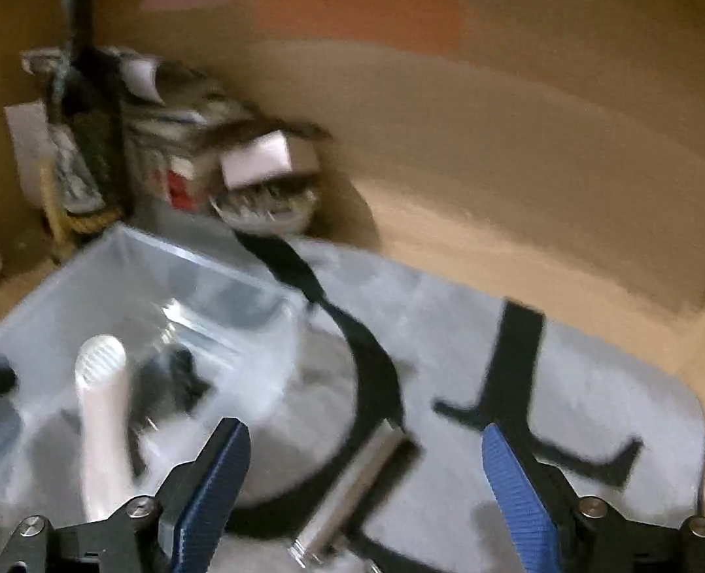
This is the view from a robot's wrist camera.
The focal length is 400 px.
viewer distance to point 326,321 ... 323 mm
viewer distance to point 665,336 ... 346 mm
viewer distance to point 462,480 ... 227 mm
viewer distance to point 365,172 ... 407 mm
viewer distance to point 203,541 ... 69 mm
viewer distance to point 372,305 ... 341 mm
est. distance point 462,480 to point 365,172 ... 306 mm
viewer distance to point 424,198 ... 398 mm
